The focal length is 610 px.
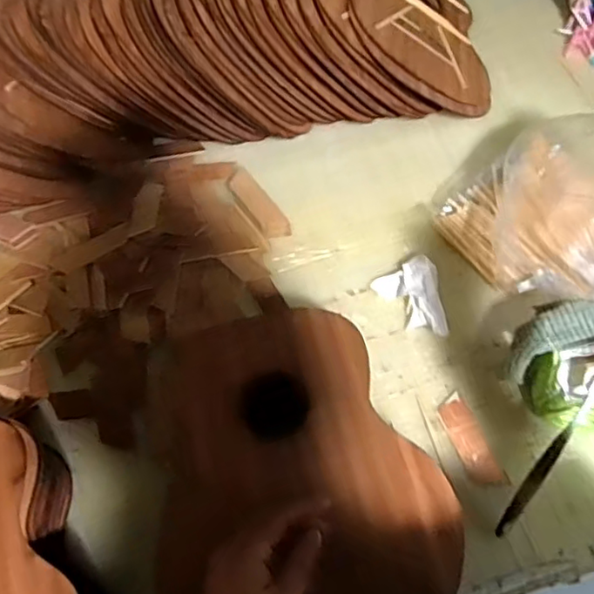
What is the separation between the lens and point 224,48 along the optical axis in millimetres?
724

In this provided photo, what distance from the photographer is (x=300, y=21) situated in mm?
753

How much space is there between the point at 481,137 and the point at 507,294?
0.846 ft

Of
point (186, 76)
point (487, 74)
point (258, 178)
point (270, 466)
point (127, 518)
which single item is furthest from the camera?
point (487, 74)

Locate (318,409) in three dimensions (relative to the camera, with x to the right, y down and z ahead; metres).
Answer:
(0.019, 0.101, 0.553)

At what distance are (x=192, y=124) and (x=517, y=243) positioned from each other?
418 millimetres

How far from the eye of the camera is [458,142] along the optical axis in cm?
85.6

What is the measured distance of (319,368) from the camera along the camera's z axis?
0.571 m

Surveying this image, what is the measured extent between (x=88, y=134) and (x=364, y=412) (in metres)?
0.466

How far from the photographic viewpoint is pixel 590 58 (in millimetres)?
927

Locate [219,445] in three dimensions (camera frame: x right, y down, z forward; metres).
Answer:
(-0.069, 0.132, 0.545)

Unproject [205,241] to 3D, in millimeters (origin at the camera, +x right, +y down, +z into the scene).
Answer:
(-112, -68, 754)

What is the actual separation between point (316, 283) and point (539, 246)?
0.266 metres

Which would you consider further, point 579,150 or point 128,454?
point 579,150

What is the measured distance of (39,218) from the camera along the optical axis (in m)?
0.777

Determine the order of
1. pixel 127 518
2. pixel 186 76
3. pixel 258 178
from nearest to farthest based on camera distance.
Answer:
pixel 127 518, pixel 186 76, pixel 258 178

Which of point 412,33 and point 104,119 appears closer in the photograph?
point 104,119

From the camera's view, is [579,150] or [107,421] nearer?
[107,421]

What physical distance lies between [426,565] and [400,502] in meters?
0.050

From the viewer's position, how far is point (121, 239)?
29.41 inches

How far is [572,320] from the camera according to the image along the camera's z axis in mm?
590

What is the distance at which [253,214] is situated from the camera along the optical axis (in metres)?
0.769

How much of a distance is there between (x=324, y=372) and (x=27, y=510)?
283mm
